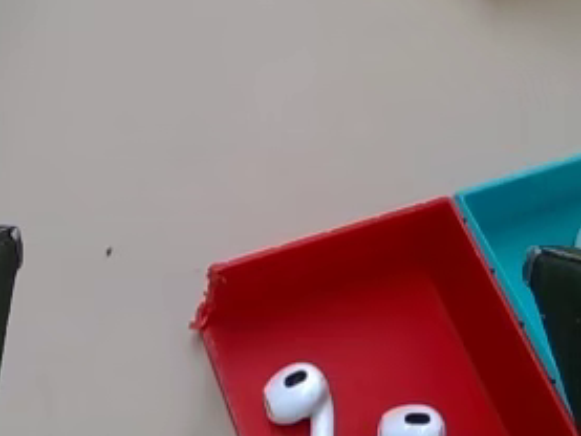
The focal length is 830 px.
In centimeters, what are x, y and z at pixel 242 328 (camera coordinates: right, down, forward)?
(-1.4, 3.0, 23.1)

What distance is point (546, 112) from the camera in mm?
281

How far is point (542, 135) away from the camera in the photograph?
276mm

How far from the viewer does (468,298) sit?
229 mm

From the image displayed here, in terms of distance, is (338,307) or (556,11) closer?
(338,307)

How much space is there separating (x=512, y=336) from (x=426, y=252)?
36 millimetres

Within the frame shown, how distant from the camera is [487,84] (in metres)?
0.28

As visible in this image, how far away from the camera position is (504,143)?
10.73 inches

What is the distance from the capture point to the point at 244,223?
0.807 ft

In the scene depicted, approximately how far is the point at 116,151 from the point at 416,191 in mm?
93

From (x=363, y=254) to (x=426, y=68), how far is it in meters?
0.08

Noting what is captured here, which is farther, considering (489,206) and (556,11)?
(556,11)

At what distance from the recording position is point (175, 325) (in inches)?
8.99

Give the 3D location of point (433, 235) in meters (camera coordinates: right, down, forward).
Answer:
(0.039, 0.005, 0.236)

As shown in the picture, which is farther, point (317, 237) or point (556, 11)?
point (556, 11)

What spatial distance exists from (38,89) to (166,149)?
47 mm

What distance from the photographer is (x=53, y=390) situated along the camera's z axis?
21.4 centimetres

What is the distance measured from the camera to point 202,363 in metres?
0.23

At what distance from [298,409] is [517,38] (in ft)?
0.52

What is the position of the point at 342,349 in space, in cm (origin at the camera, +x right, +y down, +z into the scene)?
(1.4, 3.6, 23.1)

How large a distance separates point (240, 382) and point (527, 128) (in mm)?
128
